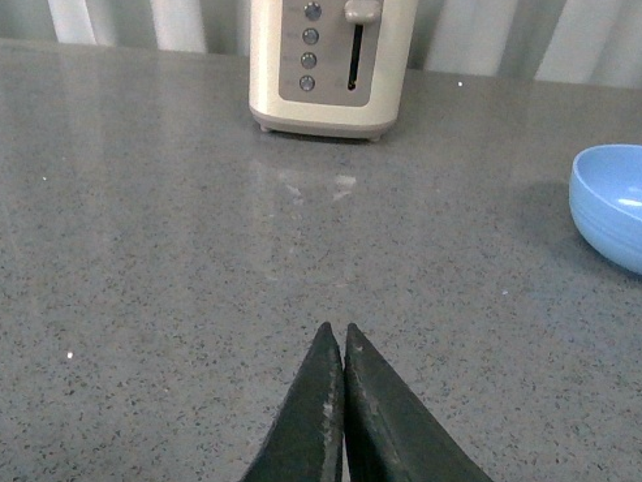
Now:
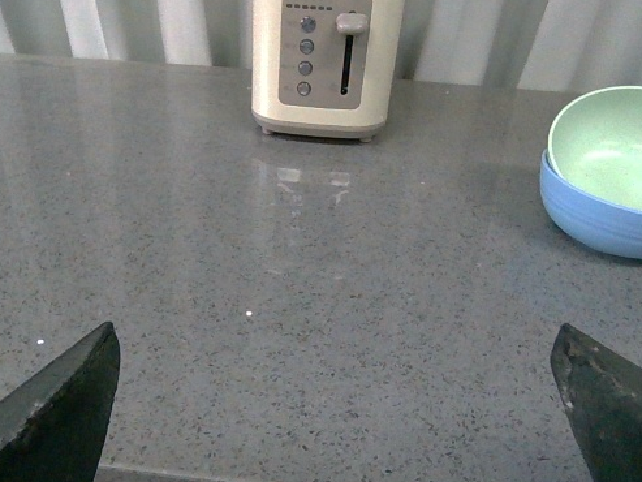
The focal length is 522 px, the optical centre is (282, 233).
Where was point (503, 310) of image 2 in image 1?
[536, 351]
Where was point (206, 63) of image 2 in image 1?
[200, 49]
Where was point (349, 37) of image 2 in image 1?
[358, 26]
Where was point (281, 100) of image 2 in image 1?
[282, 96]
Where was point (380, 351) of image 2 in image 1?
hidden
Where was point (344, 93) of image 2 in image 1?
[352, 88]
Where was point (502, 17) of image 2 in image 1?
[521, 2]
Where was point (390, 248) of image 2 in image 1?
[404, 271]
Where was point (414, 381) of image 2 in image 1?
hidden
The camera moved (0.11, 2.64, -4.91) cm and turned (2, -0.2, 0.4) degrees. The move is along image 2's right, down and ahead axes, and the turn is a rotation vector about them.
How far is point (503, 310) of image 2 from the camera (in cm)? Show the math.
Same point in image 1: (536, 351)
Lens distortion: small
With the camera's turn undone = (536, 351) rotated by (-2, 0.2, -0.4) degrees = (541, 369)
Disparity in y = 369 - 310 = 59 px
Pixels from centre = 369 - 233 = 136 px
Depth = (focal length * move down - pixels from centre * move ahead) / disparity = (522 * 2.64 - 136 * (-4.91)) / 59 = (1378.08 - (-667.76)) / 59 = 2045.84 / 59 = 34.7 cm
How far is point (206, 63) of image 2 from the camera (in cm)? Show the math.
Same point in image 1: (200, 49)
Lens distortion: small
With the camera's turn undone = (200, 49) rotated by (-2, 0.2, -0.4) degrees = (202, 70)
Disparity in y = 70 - 63 = 7 px, too small to triangulate
Estimated depth ~ 82.5 cm
